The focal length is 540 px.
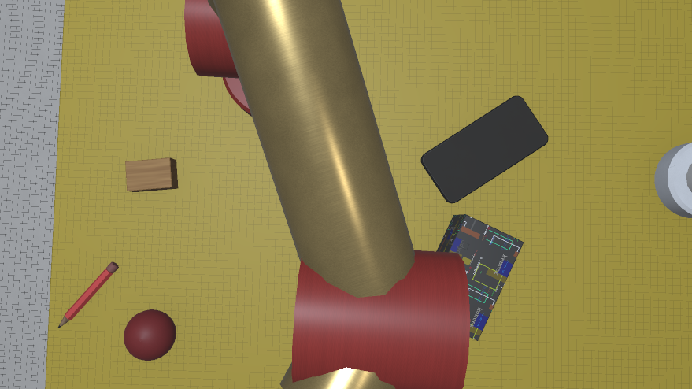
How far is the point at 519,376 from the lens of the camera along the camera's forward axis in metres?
0.639

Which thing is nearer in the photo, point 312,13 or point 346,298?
point 312,13

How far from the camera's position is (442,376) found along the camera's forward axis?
0.337 metres

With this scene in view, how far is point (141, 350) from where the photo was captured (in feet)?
1.943

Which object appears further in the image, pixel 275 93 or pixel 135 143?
pixel 135 143

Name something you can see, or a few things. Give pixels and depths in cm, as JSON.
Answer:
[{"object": "ball", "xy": [149, 335], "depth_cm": 59.3}, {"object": "block", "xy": [151, 175], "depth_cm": 63.3}, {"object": "phone", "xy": [484, 149], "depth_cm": 64.5}, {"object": "pencil", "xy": [89, 293], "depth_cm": 64.0}]

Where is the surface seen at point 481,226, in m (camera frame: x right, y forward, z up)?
(0.145, 0.576, -0.034)

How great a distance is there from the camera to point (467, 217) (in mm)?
576

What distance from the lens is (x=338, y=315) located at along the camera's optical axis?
33.3 centimetres

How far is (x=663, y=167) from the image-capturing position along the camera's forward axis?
0.631 metres

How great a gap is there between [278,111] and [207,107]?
0.367 metres

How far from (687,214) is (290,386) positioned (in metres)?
0.521

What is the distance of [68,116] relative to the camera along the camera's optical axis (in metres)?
0.662

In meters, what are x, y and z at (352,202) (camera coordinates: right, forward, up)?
(0.004, 0.328, -0.005)

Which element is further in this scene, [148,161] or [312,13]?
[148,161]

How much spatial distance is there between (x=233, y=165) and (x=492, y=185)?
315 millimetres

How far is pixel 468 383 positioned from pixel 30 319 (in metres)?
1.386

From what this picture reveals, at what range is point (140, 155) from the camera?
659 mm
